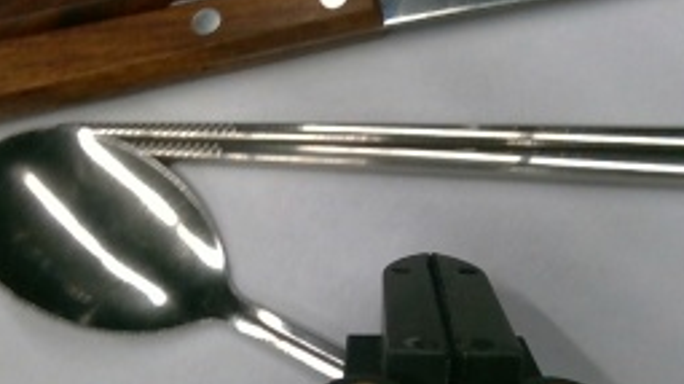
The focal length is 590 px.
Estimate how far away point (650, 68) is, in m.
0.12
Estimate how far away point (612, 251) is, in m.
0.11
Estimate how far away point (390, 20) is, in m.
0.12
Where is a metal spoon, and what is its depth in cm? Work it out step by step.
Location: (87, 229)
Edge pixels: (130, 328), (188, 189)
Apparent size = sqrt((188 - 130)^2 + (328 - 189)^2) = 151 px
True size: about 3.0 cm
Distance from the camera = focal length * true size / apparent size = 590 * 3.0 / 151 = 11.7 cm
